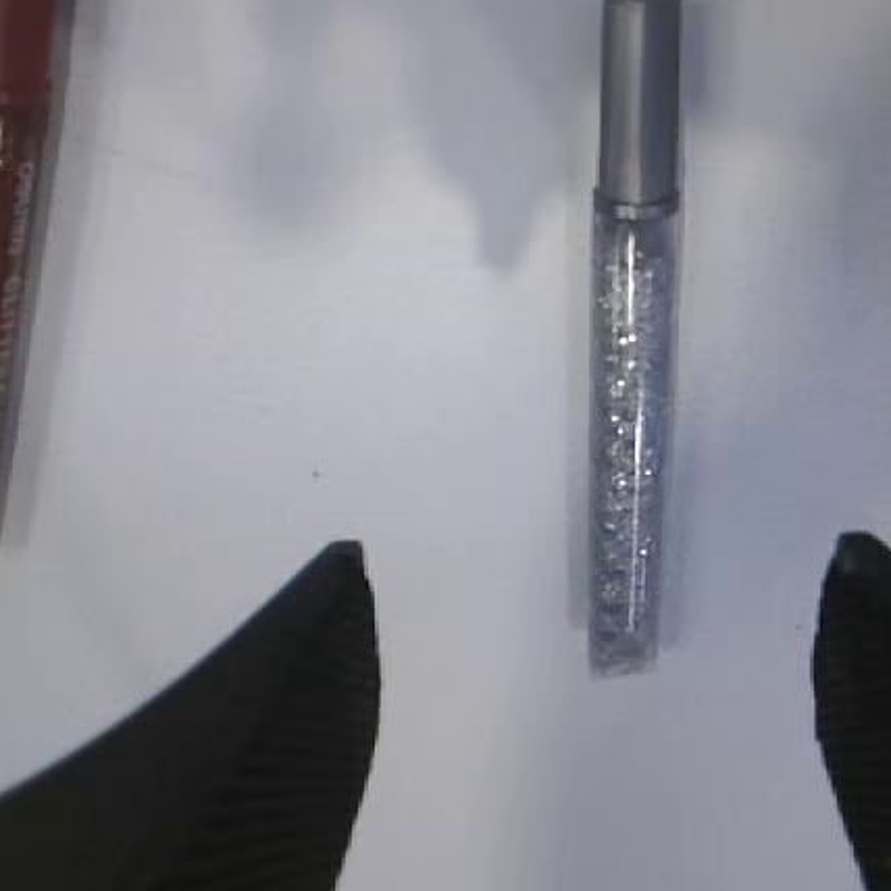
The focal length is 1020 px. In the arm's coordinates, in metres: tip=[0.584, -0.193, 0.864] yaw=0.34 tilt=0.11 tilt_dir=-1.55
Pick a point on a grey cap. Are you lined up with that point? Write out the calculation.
Grey cap: at (640, 42)
Where the gripper would land: (595, 334)
Gap right in the picture ~ 0.006 m
Gap up in the picture ~ 0.047 m
Picture right, in the arm's axes = (cos(yaw), sin(yaw)) = (cos(0.34), sin(0.34)) = (0.943, 0.333)
Picture up, in the arm's axes = (-sin(yaw), cos(yaw)) = (-0.333, 0.943)
Move = gap right * picture right + gap up * picture up = 0.006 * (0.943, 0.333) + 0.047 * (-0.333, 0.943) = (-0.010, 0.046) m
Goal = tip + move = (0.584, -0.193) + (-0.010, 0.046) = (0.574, -0.147) m
Length of the move = sqrt((-0.010)**2 + 0.046**2) = 0.047 m
Lined up (within 0.02 m)? 0.047 >= 0.02, so no
